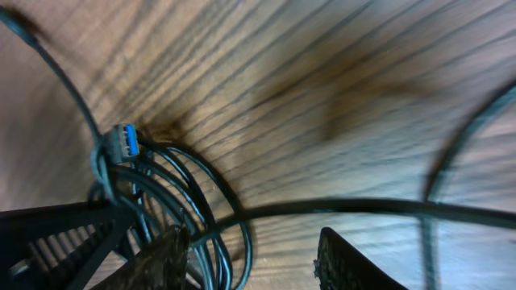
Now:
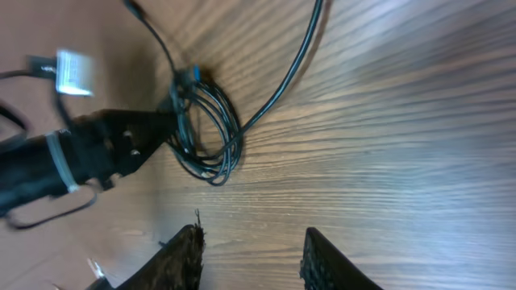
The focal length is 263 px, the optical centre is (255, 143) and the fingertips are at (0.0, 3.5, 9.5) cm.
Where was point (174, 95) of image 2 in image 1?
[105, 177]
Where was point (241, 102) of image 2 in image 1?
[239, 172]
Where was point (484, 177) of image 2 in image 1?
out of view
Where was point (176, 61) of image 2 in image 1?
[101, 119]
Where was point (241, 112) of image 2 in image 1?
[241, 188]
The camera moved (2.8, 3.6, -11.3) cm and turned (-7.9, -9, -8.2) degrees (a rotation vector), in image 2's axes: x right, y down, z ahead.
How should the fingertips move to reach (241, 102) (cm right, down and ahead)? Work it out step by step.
In image 1: (239, 172)
Lens distortion: small
Without the rotation = (239, 172) rotated by (7.9, 9, 8.2) degrees = (279, 136)
Parallax in x = 279 - 241 = 38 px
Pixels from centre = 279 - 255 = 24 px
Depth = (focal length · move right - pixels from centre · move ahead) / parallax = (263 · 2.8 - 24 · (-11.3)) / 38 = (736.4 - (-271.2)) / 38 = 1007.6 / 38 = 26.5 cm
Right of the camera = (x - centre x) · depth / focal length = (241 - 255) · 26.5 / 263 = -1.4 cm
Down from the camera = (y - centre y) · depth / focal length = (102 - 143) · 26.5 / 263 = -4.1 cm
From the fingertips = (right, down, depth) - fingertips = (-1.4, -4.1, 26.5) - (0.0, 3.5, 9.5) = (-1.4, -7.6, 17.0) cm
Between the fingers? no
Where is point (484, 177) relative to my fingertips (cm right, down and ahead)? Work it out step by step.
In image 1: out of view, so can't triangulate
Estimated depth ≈ 17.7 cm
Right of the camera ≈ 15.6 cm
Down from the camera ≈ 2.3 cm
From the fingertips = (right, down, depth) - fingertips = (15.6, 2.3, 17.7) - (0.0, 3.5, 9.5) = (15.6, -1.2, 8.2) cm
Between the fingers? no
